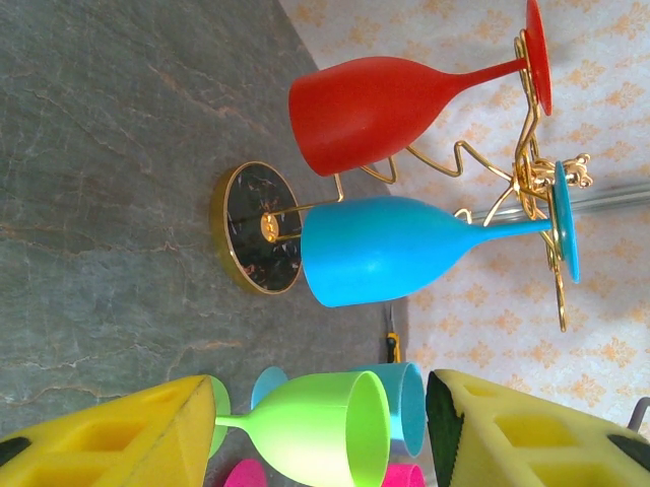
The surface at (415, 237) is 219 mm above the counter.
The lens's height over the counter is 285 mm.
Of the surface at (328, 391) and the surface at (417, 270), the surface at (417, 270) is higher.
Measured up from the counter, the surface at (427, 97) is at 237 mm.
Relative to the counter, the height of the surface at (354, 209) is 178 mm.
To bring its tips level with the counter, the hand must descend 238 mm.
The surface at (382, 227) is 200 mm above the counter.
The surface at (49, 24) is 0 mm above the counter.
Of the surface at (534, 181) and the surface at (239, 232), the surface at (534, 181) is higher.
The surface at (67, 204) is 0 mm above the counter.
